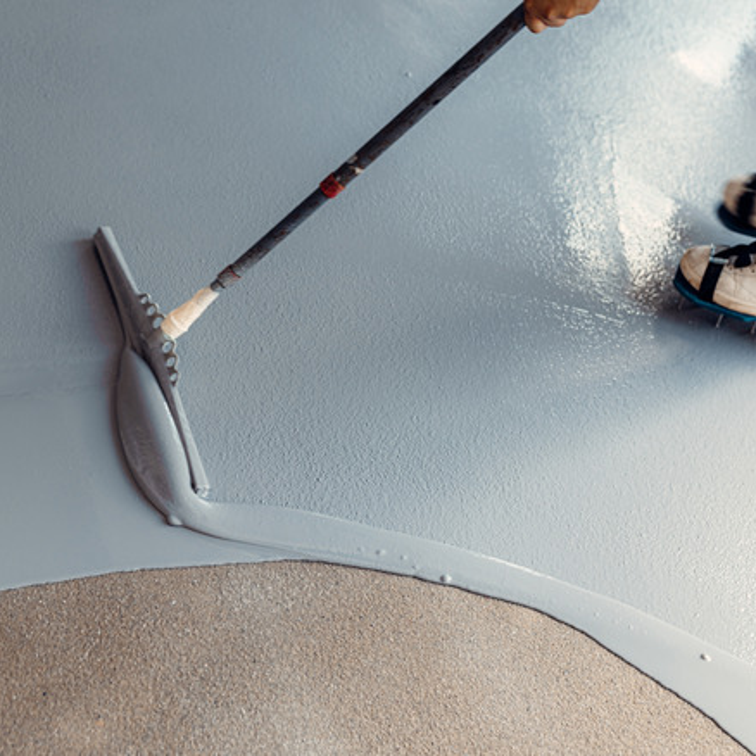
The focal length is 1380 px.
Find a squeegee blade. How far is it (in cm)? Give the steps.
Location: (149, 351)
Endpoints: (104, 226), (197, 492)
Apparent span = sqrt((197 - 104)^2 + (492 - 226)^2) = 282 px
Real span: about 38.9 cm
Distance = focal length * real span / apparent span = 1380 * 38.9 / 282 = 190.4 cm
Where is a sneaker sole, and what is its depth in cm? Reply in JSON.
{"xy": [749, 318], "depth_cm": 210.7}
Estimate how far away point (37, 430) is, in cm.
185.1
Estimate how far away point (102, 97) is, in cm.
222.6
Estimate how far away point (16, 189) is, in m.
2.091
